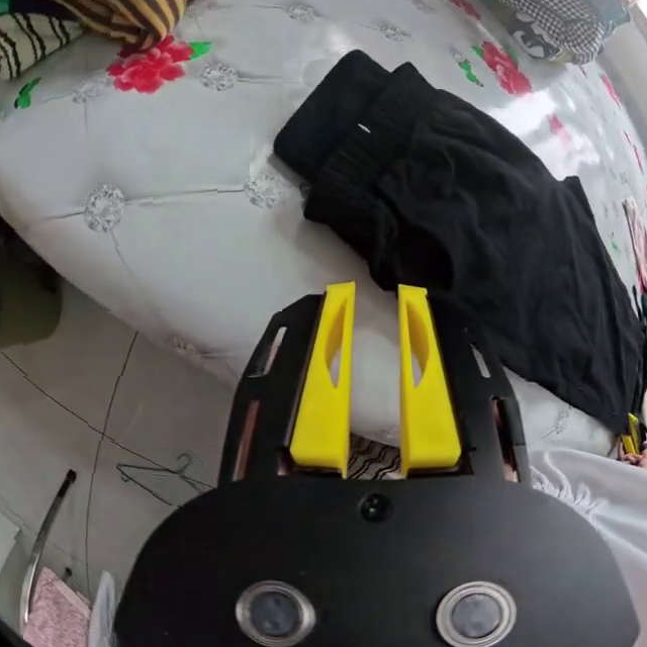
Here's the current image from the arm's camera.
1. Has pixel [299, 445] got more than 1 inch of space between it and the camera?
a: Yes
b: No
a: Yes
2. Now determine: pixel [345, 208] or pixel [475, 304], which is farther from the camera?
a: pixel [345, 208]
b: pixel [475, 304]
b: pixel [475, 304]
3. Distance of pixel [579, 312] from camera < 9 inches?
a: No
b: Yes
a: No
